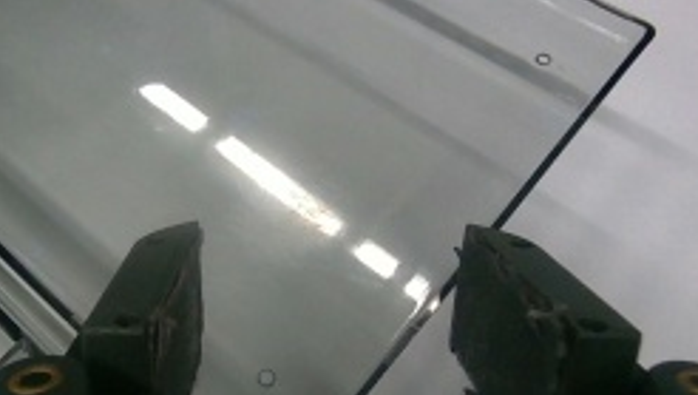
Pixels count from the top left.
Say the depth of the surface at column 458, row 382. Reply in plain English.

The picture puts the surface at column 458, row 382 at a depth of 5.7 inches.

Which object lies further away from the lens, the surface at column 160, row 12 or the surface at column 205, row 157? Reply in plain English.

Of the surface at column 160, row 12 and the surface at column 205, row 157, the camera is farther from the surface at column 160, row 12.

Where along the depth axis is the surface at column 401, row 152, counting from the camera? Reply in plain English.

The surface at column 401, row 152 sits 6.9 inches from the camera.

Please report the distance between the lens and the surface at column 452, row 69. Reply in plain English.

The picture puts the surface at column 452, row 69 at a depth of 7.6 inches.

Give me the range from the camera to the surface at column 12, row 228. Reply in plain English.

Looking through the camera, the surface at column 12, row 228 is about 6.2 inches away.

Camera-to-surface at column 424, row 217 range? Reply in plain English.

Seen from the camera, the surface at column 424, row 217 lies at a depth of 6.5 inches.

